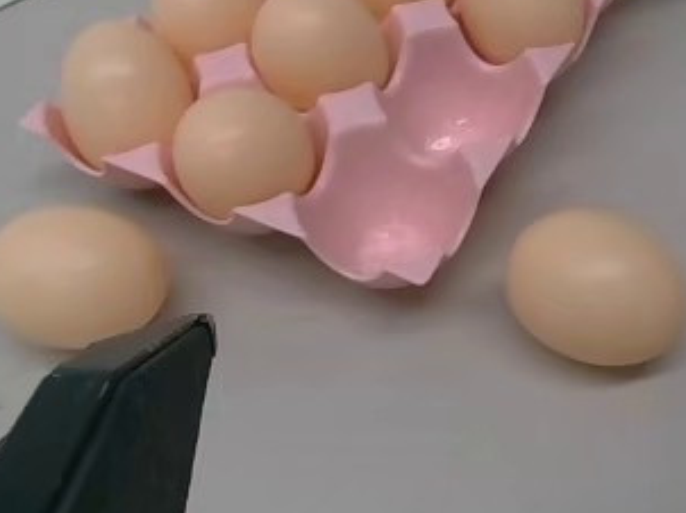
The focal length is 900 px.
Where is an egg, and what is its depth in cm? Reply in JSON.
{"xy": [594, 284], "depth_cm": 20.7}
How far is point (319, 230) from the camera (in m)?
0.238
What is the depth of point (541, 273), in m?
0.211
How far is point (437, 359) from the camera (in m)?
0.230
